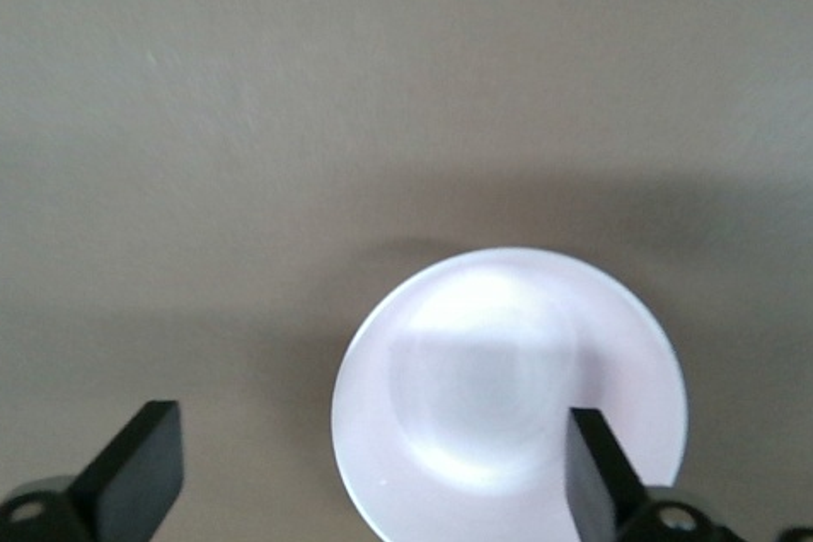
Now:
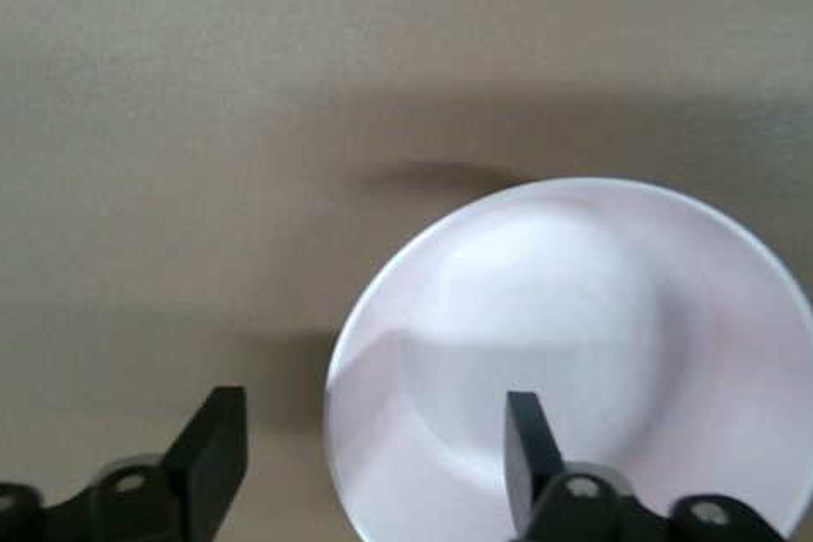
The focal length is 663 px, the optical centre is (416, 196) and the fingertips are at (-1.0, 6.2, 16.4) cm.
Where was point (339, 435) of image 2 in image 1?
[338, 428]
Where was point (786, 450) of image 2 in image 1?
[659, 451]
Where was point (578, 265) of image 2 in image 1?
[520, 314]
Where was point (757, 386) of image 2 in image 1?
[642, 408]
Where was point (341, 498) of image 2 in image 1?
[339, 473]
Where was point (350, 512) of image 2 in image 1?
[345, 484]
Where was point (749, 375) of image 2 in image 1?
[637, 401]
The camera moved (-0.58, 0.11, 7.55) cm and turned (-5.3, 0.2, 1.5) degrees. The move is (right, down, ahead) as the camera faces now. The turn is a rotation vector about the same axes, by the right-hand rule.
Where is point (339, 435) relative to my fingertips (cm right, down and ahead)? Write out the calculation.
In image 1: (338, 428)
Lens distortion: small
Corrected for the turn = (338, 428) rotated by (5.3, -0.2, -1.5) degrees = (343, 363)
Disparity in y = 363 - 435 = -72 px
Pixels from centre = 363 - 196 = 167 px
Depth = (focal length * move down - pixels from centre * move ahead) / disparity = (663 * 0.11 - 167 * 7.55) / (-72) = (72.93 - 1260.85) / (-72) = -1187.92 / (-72) = 16.5 cm
Right of the camera = (x - centre x) * depth / focal length = (339 - 416) * 16.5 / 663 = -1.9 cm
Down from the camera = (y - centre y) * depth / focal length = (435 - 196) * 16.5 / 663 = 5.9 cm
From the fingertips = (right, down, depth) - fingertips = (-1.9, 5.9, 16.5) - (-1.0, 6.2, 16.4) = (-0.9, -0.3, 0.1) cm
Between the fingers? yes
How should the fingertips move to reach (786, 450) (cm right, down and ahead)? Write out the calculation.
In image 1: (659, 451)
Lens distortion: small
Corrected for the turn = (659, 451) rotated by (5.3, -0.2, -1.5) degrees = (655, 376)
Disparity in x = 655 - 786 = -131 px
Pixels from centre = 655 - 416 = 239 px
Depth = (focal length * move right - pixels from centre * move ahead) / disparity = (663 * (-0.58) - 239 * 7.55) / (-131) = (-384.54 - 1804.45) / (-131) = -2188.99 / (-131) = 16.7 cm
Right of the camera = (x - centre x) * depth / focal length = (786 - 416) * 16.7 / 663 = 9.3 cm
Down from the camera = (y - centre y) * depth / focal length = (450 - 196) * 16.7 / 663 = 6.4 cm
From the fingertips = (right, down, depth) - fingertips = (9.3, 6.4, 16.7) - (-1.0, 6.2, 16.4) = (10.3, 0.2, 0.3) cm
Between the fingers? no
